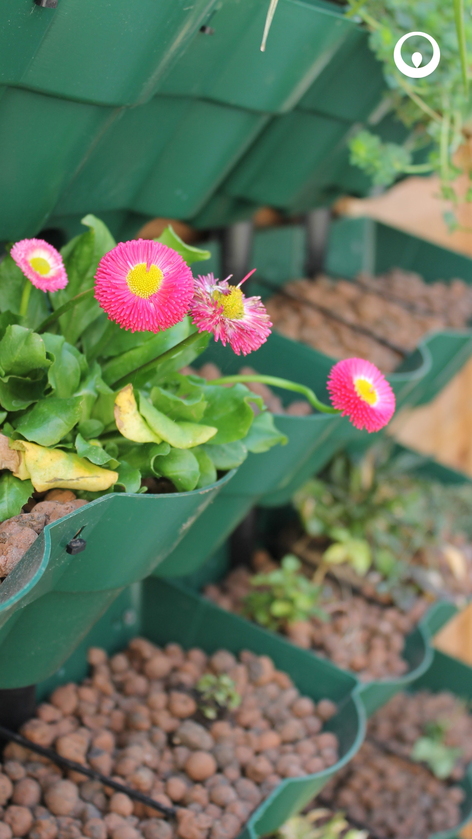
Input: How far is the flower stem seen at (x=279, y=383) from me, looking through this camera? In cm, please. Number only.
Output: 56.0
